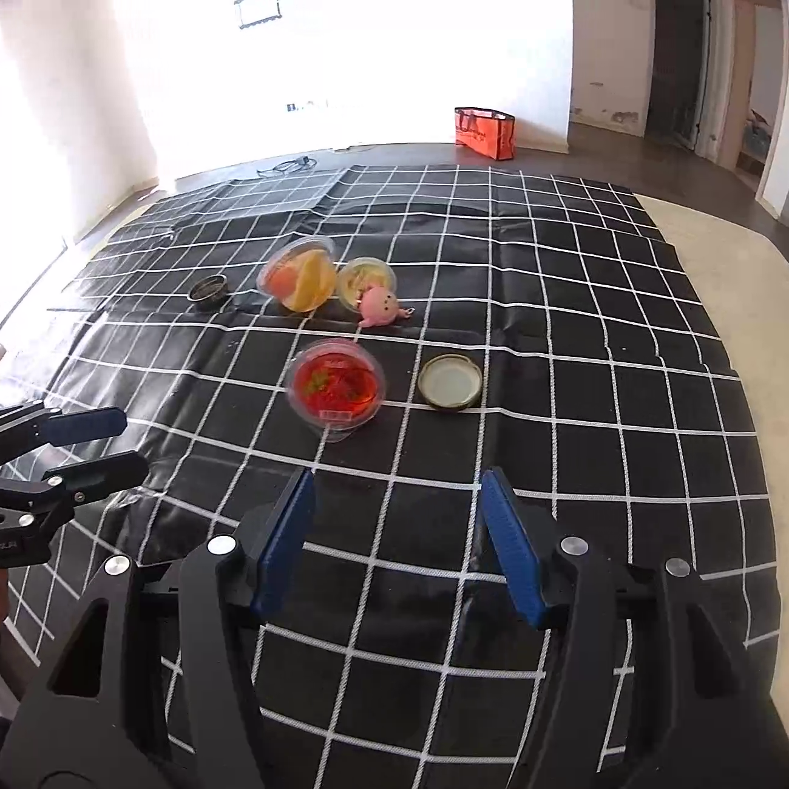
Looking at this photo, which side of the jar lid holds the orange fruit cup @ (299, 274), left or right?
left
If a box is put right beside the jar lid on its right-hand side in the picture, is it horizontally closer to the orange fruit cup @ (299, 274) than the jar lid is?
no
